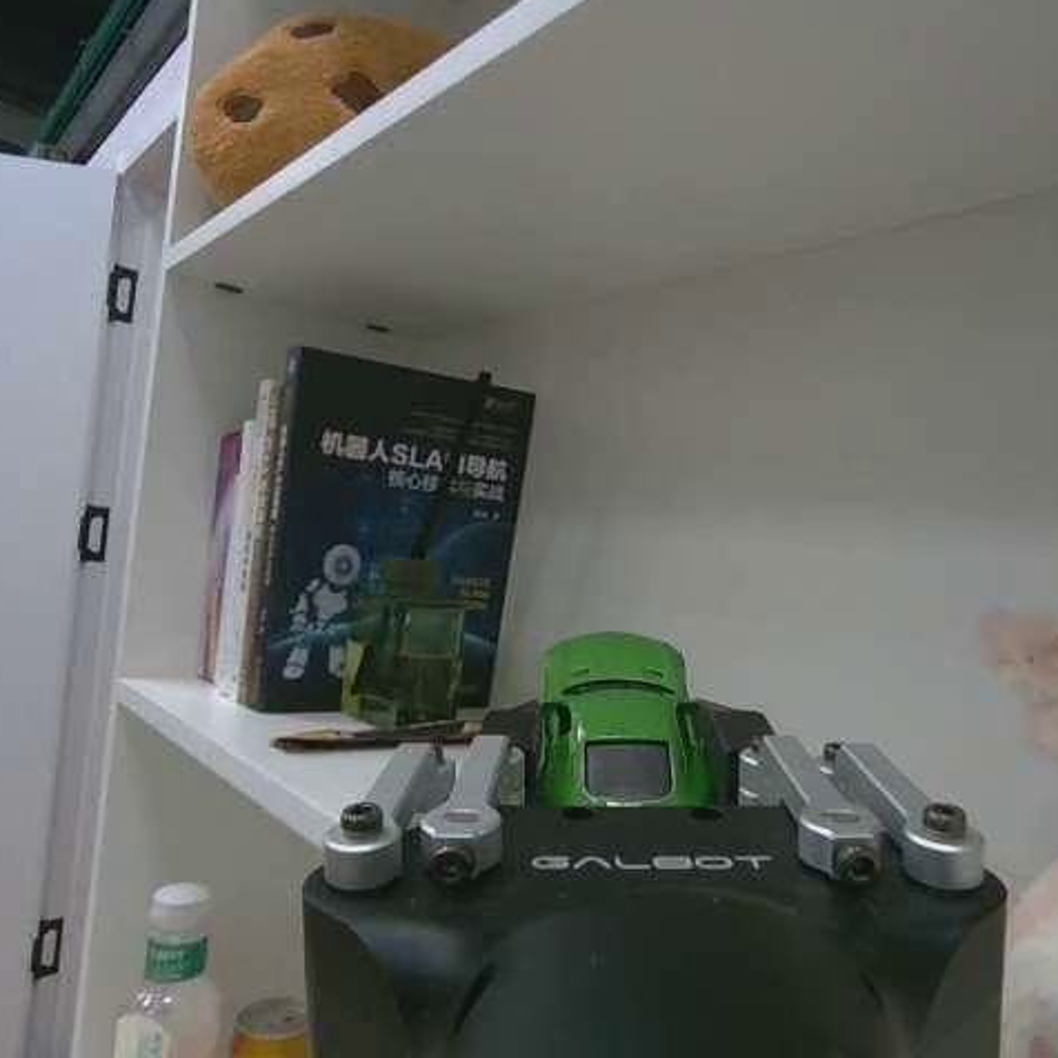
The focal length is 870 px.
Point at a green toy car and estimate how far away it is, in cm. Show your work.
Location: (616, 707)
Edge pixels: (543, 720), (692, 720)
Size in the image = 692 - 543 = 149 px
Actual size: about 3.4 cm
Depth = focal length * actual size / size in the image = 870 * 3.4 / 149 = 19.9 cm
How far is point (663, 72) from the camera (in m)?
0.346
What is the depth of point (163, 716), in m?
0.593
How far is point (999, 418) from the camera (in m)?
0.420
